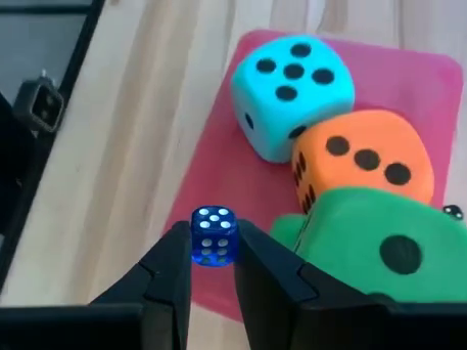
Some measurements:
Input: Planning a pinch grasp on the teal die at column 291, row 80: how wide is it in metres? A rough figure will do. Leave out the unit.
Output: 0.10
